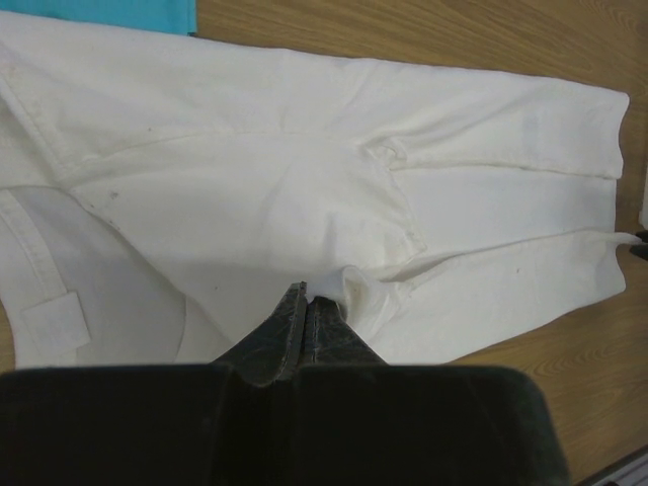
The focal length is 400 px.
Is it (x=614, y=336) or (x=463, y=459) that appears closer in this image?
(x=463, y=459)

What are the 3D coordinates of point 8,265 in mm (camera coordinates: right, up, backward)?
(-168, -9, -207)

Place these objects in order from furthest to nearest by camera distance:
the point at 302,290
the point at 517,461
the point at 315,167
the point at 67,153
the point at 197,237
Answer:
the point at 315,167, the point at 197,237, the point at 67,153, the point at 302,290, the point at 517,461

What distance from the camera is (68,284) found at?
22.1cm

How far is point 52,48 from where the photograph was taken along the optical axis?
19.6cm

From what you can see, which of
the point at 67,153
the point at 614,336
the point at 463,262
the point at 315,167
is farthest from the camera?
the point at 614,336

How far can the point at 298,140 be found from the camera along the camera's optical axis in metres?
0.287

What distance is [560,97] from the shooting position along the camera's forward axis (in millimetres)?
442

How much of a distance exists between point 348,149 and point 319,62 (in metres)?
0.066

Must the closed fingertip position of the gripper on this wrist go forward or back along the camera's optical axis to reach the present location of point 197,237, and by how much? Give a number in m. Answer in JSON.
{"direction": "forward", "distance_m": 0.103}

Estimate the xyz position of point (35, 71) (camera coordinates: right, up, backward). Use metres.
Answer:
(-0.148, 0.090, -0.200)

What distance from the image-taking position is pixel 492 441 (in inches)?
1.19

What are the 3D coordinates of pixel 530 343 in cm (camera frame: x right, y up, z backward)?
(24.1, -11.3, -46.6)

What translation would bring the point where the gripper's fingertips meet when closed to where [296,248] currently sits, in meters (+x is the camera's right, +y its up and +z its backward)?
(-0.017, 0.016, -0.140)

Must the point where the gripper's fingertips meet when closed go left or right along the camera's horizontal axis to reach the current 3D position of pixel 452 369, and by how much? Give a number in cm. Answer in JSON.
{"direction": "right", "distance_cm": 1.7}

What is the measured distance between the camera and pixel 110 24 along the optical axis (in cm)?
20.9

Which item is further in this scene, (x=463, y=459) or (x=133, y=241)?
(x=133, y=241)

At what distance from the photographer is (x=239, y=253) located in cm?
26.8

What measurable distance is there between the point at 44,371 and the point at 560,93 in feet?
1.740

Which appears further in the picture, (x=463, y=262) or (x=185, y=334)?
(x=463, y=262)

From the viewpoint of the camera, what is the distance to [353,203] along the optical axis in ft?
1.014

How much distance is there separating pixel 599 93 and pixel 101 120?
0.544 meters

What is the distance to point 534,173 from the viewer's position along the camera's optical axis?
434mm

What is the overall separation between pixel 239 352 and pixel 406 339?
0.296 meters

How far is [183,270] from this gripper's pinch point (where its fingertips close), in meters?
0.130

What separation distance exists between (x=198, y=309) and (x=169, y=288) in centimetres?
2.4
